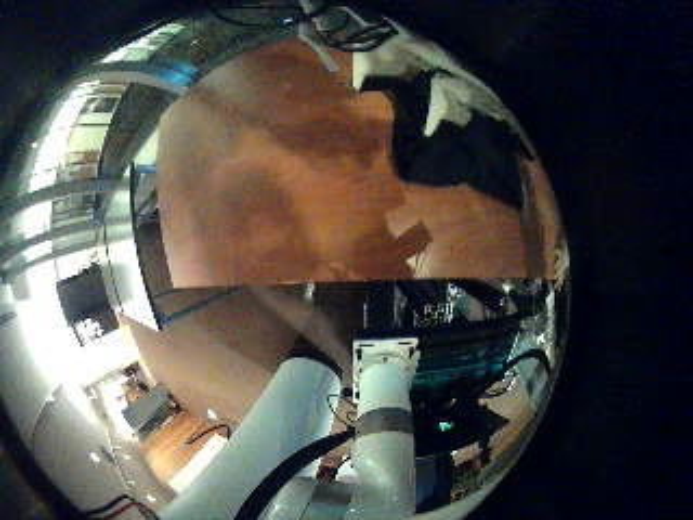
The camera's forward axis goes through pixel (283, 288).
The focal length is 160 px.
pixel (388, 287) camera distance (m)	0.594
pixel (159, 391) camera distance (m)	3.648
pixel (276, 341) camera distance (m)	1.273
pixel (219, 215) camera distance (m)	0.284
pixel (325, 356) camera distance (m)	1.122
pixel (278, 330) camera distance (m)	1.229
